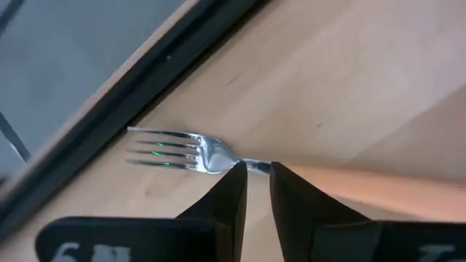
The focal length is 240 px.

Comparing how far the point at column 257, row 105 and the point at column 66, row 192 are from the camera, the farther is the point at column 66, row 192.
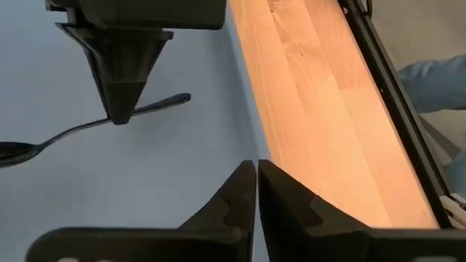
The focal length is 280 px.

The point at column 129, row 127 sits 0.246 meters from the camera.
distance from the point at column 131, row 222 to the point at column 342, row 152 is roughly 0.196 meters
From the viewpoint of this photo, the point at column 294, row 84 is 0.297 meters away.
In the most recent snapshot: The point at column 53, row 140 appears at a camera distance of 0.231 meters.
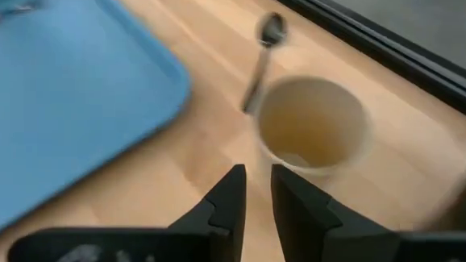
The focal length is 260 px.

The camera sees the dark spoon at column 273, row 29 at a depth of 0.388 meters.
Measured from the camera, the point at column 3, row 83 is 0.346 meters away.
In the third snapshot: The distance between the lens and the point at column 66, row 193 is 0.262 meters.
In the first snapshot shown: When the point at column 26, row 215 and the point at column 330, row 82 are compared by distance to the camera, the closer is the point at column 330, row 82.
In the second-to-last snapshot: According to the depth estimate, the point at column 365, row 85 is 0.308 meters from the camera.
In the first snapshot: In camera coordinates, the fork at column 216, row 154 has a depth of 0.139 meters.
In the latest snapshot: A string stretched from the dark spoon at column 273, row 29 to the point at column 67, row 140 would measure 0.311 meters.
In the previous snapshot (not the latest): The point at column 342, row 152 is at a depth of 0.269 meters.
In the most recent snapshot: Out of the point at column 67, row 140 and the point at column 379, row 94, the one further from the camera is the point at column 379, row 94.
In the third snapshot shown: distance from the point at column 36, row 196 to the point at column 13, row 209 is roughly 0.020 meters
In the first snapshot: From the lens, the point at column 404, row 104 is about 0.119 meters away.
